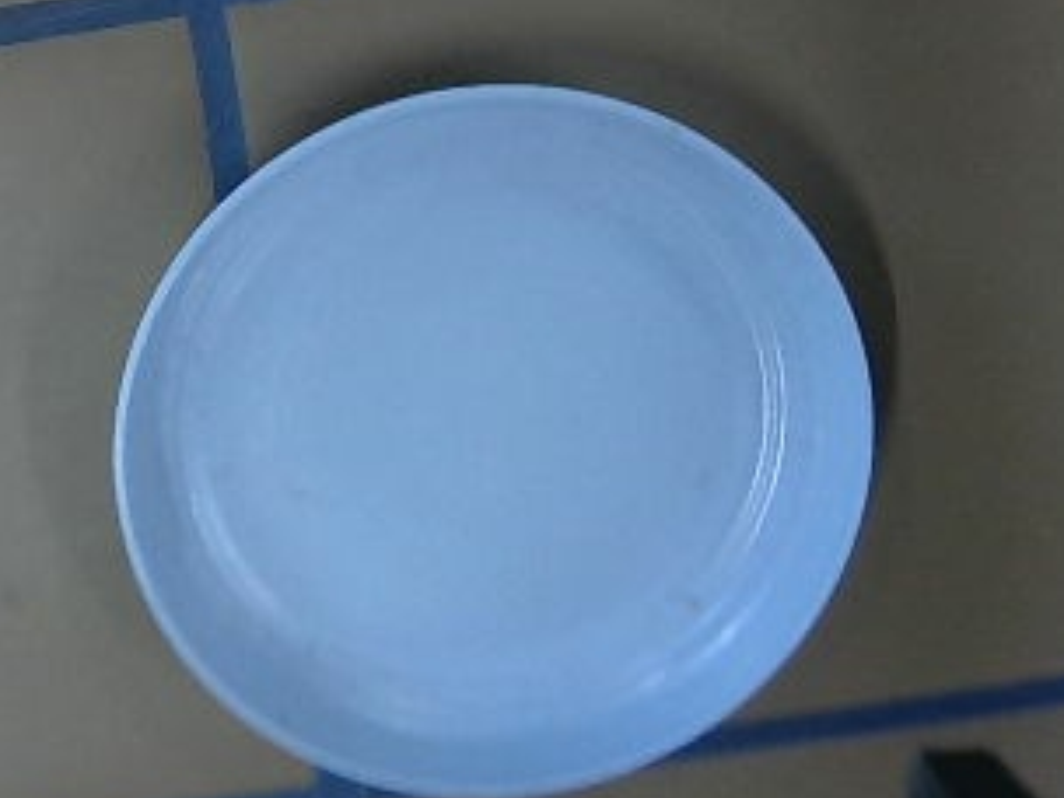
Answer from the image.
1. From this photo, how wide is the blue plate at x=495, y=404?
0.200 m
